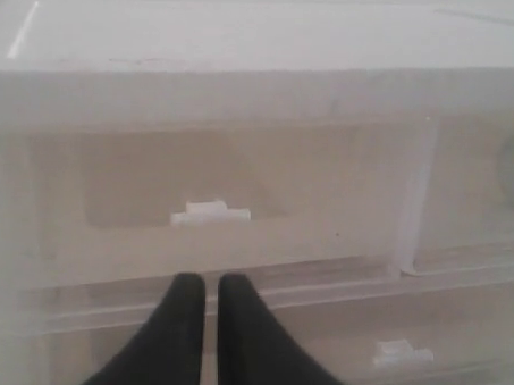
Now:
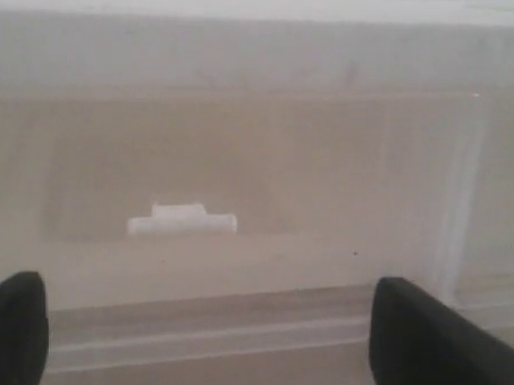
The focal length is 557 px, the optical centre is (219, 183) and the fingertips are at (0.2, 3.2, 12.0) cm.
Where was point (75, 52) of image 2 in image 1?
[135, 99]
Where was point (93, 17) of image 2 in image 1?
[148, 74]
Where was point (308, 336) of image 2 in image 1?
[301, 298]
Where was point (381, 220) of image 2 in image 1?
[357, 209]
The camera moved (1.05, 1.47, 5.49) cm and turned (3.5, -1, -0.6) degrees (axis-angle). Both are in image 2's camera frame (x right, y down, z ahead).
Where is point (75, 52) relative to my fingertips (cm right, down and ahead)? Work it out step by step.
In image 1: (135, 99)
Lens distortion: small
Without the rotation = (135, 99) rotated by (-3.5, 1, 0.6) degrees = (146, 133)
Parallax in y = 133 - 52 = 81 px
Pixels from centre = 133 - 183 = -50 px
Depth = (focal length * move down - pixels from centre * move ahead) / parallax = (557 * 1.47 - (-50) * 5.49) / 81 = (818.79 - (-274.5)) / 81 = 1093.29 / 81 = 13.5 cm
Right of the camera = (x - centre x) * depth / focal length = (75 - 219) * 13.5 / 557 = -3.5 cm
Down from the camera = (y - centre y) * depth / focal length = (52 - 183) * 13.5 / 557 = -3.2 cm
Offset = (right, down, depth) - fingertips = (-3.5, -3.2, 13.5) - (0.2, 3.2, 12.0) = (-3.7, -6.4, 1.5) cm
Would the fingertips close on that exact spot? no
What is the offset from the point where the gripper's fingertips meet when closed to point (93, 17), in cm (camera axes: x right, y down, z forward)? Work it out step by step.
In image 1: (148, 74)
Lens distortion: small
Without the rotation = (148, 74) rotated by (-3.5, 1, 0.6) degrees = (159, 108)
Parallax in y = 108 - 17 = 91 px
Pixels from centre = 108 - 183 = -75 px
Depth = (focal length * move down - pixels from centre * move ahead) / parallax = (557 * 1.47 - (-75) * 5.49) / 91 = (818.79 - (-411.75)) / 91 = 1230.54 / 91 = 13.5 cm
Right of the camera = (x - centre x) * depth / focal length = (93 - 219) * 13.5 / 557 = -3.1 cm
Down from the camera = (y - centre y) * depth / focal length = (17 - 183) * 13.5 / 557 = -4.0 cm
Offset = (right, down, depth) - fingertips = (-3.1, -4.0, 13.5) - (0.2, 3.2, 12.0) = (-3.3, -7.2, 1.5) cm
Would the fingertips close on that exact spot? no
